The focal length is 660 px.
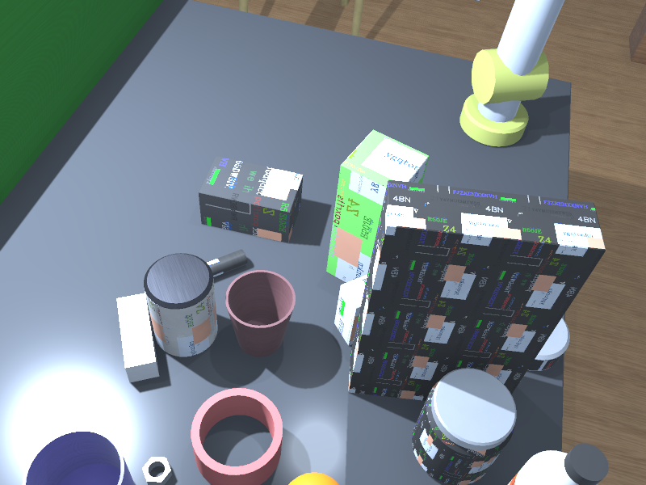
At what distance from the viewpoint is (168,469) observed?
675 mm

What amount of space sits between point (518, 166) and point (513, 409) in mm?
488

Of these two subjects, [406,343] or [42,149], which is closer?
[406,343]

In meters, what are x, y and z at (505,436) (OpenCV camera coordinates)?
(0.174, 0.185, 0.629)

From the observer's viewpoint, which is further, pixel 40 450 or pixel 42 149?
pixel 42 149

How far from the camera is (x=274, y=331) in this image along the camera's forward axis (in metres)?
0.727

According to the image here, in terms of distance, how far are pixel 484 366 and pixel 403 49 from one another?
702 millimetres

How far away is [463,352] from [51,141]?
682 millimetres

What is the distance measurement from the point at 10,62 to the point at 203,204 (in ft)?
0.992

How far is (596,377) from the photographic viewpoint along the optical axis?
5.294ft

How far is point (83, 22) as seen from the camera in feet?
3.246

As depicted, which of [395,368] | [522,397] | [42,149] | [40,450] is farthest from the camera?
[42,149]

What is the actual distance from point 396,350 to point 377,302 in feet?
0.286

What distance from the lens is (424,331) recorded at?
647 mm

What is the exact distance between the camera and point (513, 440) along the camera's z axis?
2.424 feet

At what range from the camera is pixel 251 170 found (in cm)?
88.6

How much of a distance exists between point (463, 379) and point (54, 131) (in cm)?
70.0

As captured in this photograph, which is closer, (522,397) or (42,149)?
(522,397)

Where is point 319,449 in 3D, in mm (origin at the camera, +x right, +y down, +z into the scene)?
(-4, 225, 715)

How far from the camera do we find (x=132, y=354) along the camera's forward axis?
73.2 centimetres

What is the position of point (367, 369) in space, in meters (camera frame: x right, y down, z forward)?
(0.049, 0.137, 0.714)

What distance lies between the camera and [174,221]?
35.50 inches

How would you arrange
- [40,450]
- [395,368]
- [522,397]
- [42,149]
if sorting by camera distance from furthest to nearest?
[42,149] > [522,397] > [395,368] > [40,450]
